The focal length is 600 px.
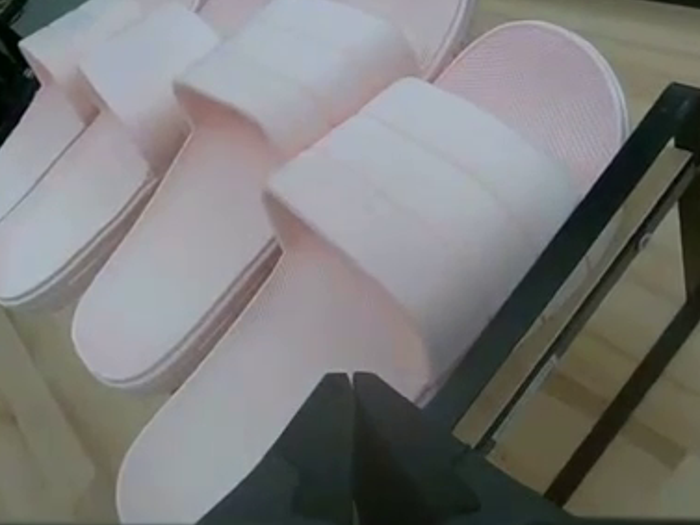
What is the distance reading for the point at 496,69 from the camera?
0.241m

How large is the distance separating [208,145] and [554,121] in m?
0.153

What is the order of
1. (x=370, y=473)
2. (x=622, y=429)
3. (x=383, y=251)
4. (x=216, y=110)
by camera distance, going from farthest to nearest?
(x=622, y=429) → (x=216, y=110) → (x=383, y=251) → (x=370, y=473)

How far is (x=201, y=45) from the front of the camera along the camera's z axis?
1.001ft

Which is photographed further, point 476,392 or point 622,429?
point 622,429

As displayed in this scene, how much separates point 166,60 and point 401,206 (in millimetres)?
181

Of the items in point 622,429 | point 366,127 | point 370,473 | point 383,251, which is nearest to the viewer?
point 370,473

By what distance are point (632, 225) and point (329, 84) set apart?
0.116 meters

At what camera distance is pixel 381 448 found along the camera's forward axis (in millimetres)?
79

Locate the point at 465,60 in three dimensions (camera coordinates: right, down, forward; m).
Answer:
(0.045, -0.080, 0.247)

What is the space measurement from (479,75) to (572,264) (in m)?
0.093

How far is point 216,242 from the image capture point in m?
0.261

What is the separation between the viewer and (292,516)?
2.30 inches

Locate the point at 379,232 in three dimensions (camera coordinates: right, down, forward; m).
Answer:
(0.009, -0.009, 0.184)

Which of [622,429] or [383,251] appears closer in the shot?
[383,251]

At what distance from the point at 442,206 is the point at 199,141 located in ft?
0.488

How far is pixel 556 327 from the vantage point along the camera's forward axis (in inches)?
7.97

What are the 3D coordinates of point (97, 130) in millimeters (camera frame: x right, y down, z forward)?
(-152, -79, 357)

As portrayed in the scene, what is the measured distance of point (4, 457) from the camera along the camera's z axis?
0.541 meters

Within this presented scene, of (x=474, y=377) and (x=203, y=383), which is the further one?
(x=203, y=383)

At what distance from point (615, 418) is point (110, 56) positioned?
32.8cm

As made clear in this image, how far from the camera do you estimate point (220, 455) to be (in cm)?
21.6

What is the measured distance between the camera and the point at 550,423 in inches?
13.24
